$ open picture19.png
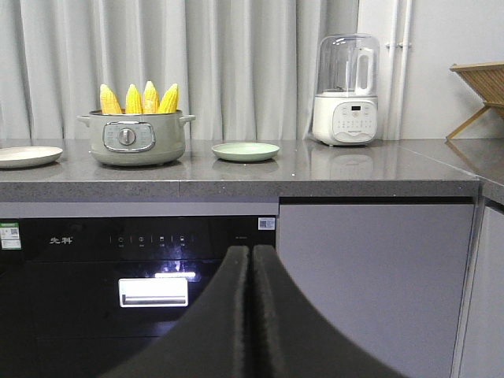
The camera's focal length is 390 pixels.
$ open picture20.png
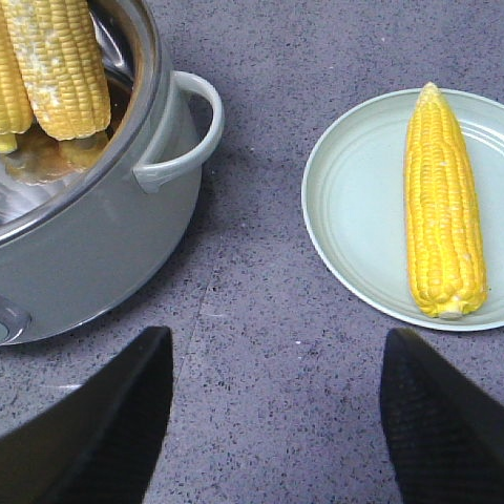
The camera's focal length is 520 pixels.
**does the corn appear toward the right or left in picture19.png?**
left

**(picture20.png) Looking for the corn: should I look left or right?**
right

